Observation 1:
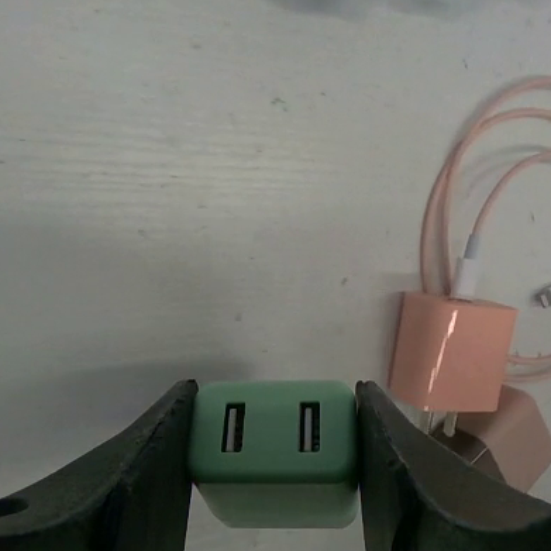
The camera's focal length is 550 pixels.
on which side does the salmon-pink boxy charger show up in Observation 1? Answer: right
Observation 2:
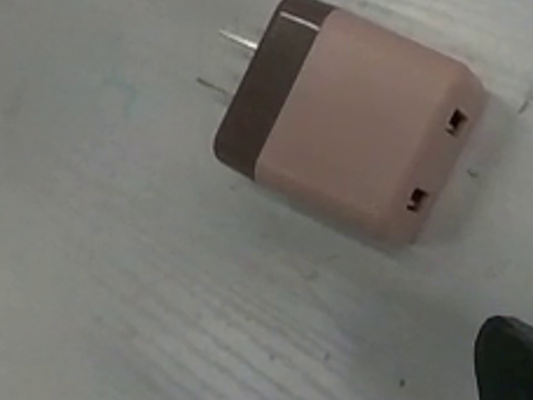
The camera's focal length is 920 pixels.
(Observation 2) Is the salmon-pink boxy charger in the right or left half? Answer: right
